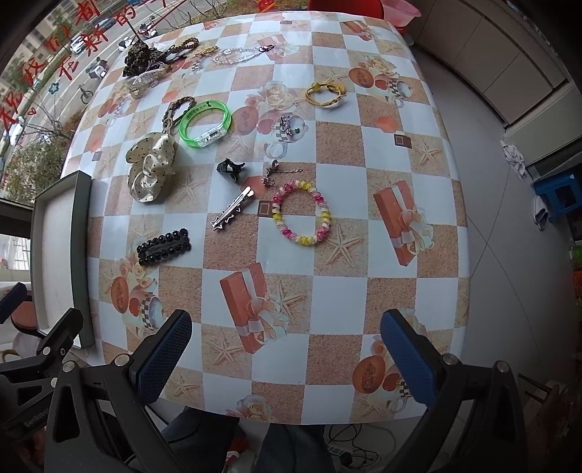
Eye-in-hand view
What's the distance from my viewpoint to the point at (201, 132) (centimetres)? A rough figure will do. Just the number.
27
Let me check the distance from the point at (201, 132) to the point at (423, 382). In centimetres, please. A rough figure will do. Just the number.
35
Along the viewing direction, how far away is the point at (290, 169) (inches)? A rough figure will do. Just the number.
10
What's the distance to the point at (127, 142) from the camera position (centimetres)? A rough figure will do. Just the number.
28
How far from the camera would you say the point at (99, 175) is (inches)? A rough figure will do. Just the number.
11
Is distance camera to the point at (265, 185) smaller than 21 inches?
Yep.
